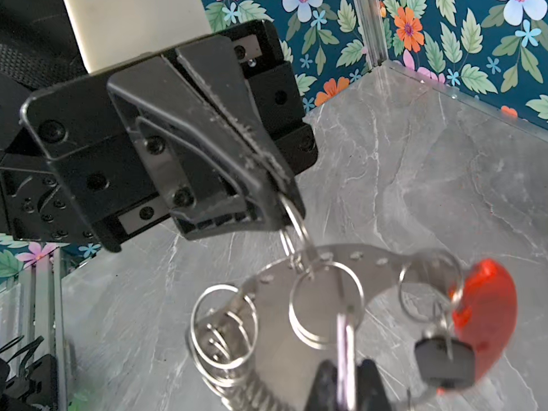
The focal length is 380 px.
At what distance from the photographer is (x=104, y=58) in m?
0.158

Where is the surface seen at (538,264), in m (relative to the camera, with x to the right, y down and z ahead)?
(0.303, 0.065, 0.394)

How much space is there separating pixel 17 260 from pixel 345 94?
0.652 metres

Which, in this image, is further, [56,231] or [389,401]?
[56,231]

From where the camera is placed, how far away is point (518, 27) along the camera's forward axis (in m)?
0.470

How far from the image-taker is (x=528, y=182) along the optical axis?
45.9cm

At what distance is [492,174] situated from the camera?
0.490m

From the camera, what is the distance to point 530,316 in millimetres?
369

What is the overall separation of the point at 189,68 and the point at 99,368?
0.529m

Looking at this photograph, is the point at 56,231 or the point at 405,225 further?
the point at 405,225

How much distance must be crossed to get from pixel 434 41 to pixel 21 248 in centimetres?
80.6

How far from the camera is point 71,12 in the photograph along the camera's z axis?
0.144 meters

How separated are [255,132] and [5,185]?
0.167 metres

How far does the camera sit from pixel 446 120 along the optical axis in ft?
1.942

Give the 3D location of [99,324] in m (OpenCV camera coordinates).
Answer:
(-0.239, 0.154, 0.618)

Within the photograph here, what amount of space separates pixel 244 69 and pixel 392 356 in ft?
1.130

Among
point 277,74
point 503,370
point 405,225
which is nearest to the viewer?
point 277,74

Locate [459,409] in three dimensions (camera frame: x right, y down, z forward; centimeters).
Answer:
(17.8, 18.1, 35.3)

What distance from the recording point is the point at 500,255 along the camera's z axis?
0.419 meters

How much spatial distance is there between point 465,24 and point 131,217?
0.603 meters

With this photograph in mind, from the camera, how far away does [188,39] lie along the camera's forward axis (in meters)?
0.170

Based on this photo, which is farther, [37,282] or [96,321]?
[37,282]

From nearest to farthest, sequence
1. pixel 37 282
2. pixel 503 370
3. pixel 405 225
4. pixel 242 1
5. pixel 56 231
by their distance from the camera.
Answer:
pixel 56 231
pixel 503 370
pixel 405 225
pixel 242 1
pixel 37 282
